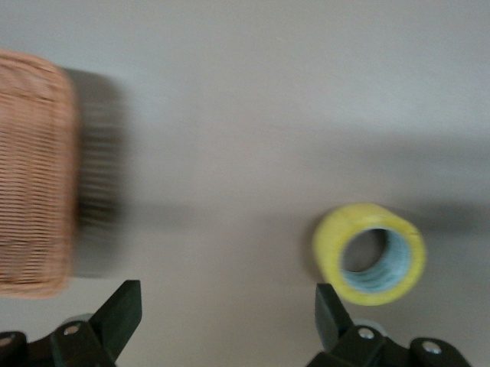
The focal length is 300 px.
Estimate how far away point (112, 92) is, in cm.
32.8
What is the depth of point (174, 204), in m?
0.354
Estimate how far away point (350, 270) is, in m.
0.367
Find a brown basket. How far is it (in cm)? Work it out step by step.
Pixel: (38, 112)
Endpoints: (38, 58), (38, 297)
Size in the image = 297 - 58 = 239 px
Actual size ≈ 24.1 cm
Distance from the camera = focal length × actual size / size in the image = 300 × 24.1 / 239 = 30.3 cm
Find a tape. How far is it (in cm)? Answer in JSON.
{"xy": [392, 277], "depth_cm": 33.1}
